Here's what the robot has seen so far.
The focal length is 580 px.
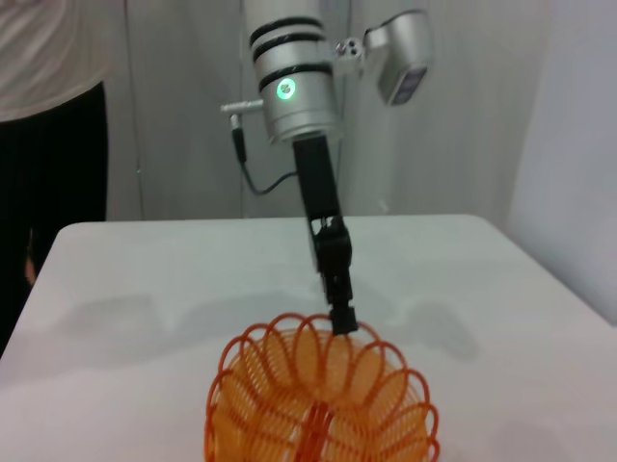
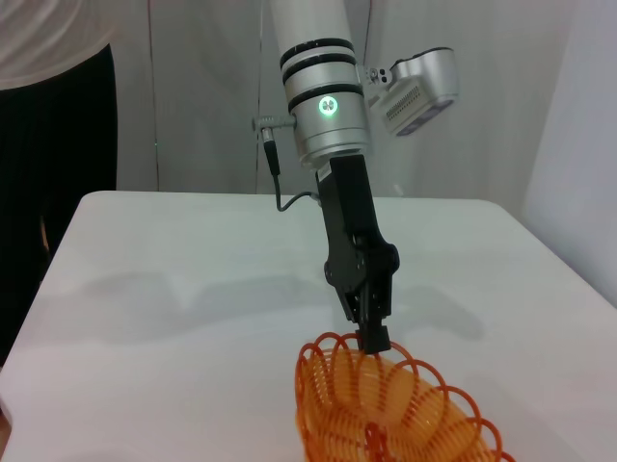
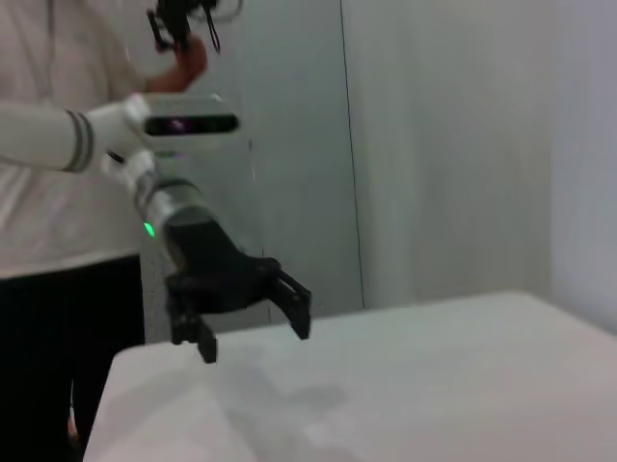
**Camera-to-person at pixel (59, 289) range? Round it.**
45 inches

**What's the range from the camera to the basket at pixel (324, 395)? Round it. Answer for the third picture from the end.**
18 inches

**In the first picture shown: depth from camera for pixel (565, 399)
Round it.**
21 inches

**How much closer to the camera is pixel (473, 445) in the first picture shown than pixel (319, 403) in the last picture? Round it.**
5 inches

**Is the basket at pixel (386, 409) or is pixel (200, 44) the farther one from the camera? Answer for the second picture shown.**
pixel (200, 44)

